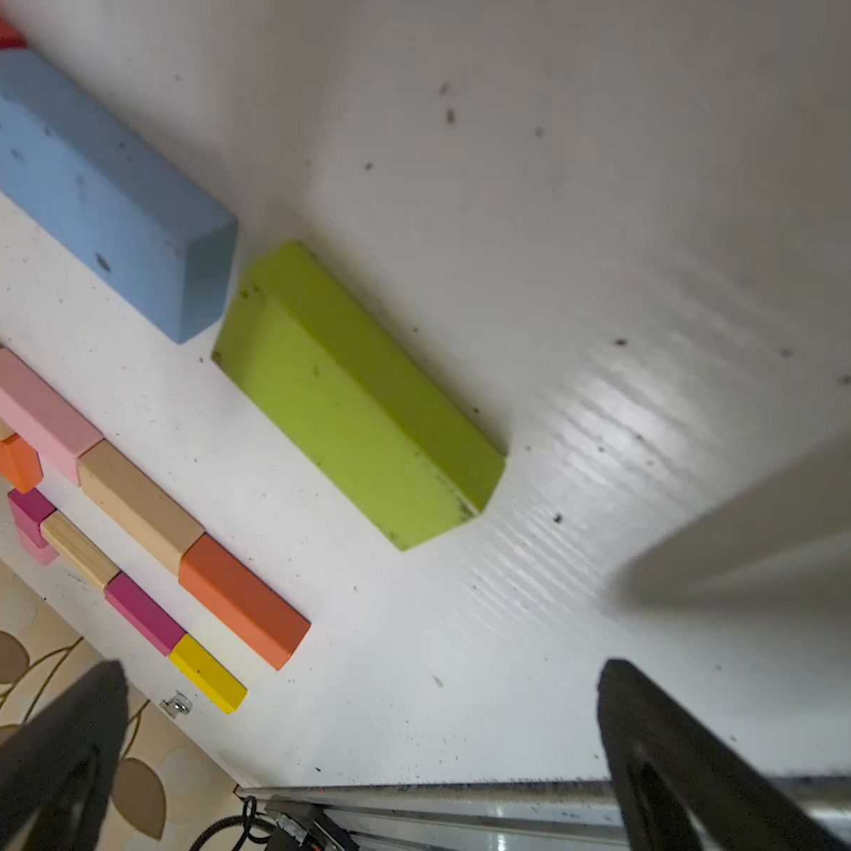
Along its own axes, the gripper should go toward the green block at (316, 364) by 0.8 centimetres to the left and 5.6 centimetres up.
Seen from the gripper's frame, the fingertips reach the blue block at (80, 172) by moving 5.7 centimetres to the left, 8.6 centimetres up and 4.4 centimetres forward.
The depth at the yellow block at (227, 693) is 30.2 centimetres.
To grasp the yellow block at (227, 693), the jaws have to slide left.
From where the picture was taken, the green block at (316, 364) is about 9.1 centimetres away.
